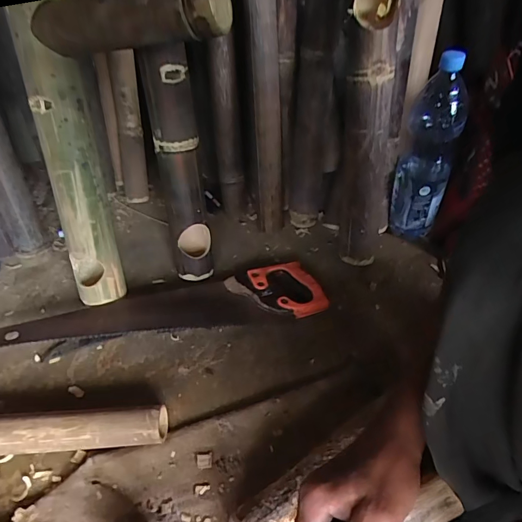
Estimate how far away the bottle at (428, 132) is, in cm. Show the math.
Edge pixels: (459, 49), (402, 236)
Real size ≈ 34.5 cm
Size in pixels = √((459 − 402)² + (236 − 49)²) = 195 px
Focal length ≈ 400 px
Distance from the camera = focal length × real size ÷ size in pixels = 400 × 34.5 ÷ 195 = 70.8 cm
